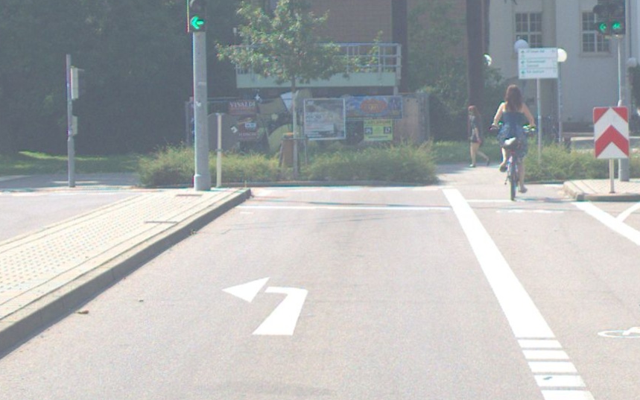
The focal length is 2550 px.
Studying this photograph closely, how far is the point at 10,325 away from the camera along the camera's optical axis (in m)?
15.3

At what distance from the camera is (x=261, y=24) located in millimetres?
77018

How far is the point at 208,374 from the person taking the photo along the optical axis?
1381 centimetres

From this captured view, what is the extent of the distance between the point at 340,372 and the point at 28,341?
2.09m

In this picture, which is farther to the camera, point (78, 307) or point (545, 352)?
point (78, 307)

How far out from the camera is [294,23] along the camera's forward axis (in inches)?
2579

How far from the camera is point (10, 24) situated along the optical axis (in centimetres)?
7515

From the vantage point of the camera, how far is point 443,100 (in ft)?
250

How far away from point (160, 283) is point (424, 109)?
56.5 m

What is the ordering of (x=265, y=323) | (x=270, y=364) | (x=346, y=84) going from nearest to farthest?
(x=270, y=364) → (x=265, y=323) → (x=346, y=84)

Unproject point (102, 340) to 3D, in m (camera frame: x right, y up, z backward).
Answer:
(-1.33, -0.85, -15.65)

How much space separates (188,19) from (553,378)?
65.5m

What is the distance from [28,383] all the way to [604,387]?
9.88 ft

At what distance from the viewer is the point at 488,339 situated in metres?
16.0

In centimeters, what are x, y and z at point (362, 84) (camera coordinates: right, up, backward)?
(127, 342, -7604)

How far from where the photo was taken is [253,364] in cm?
1440

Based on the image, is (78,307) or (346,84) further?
(346,84)

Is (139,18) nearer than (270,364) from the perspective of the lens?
No

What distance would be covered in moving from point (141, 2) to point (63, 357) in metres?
64.1

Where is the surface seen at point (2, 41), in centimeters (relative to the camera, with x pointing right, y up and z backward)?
(-938, 466, -7557)

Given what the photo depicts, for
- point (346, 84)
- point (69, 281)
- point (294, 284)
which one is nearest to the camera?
point (69, 281)

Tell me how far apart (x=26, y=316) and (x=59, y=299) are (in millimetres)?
1344

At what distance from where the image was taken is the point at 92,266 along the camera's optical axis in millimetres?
20278
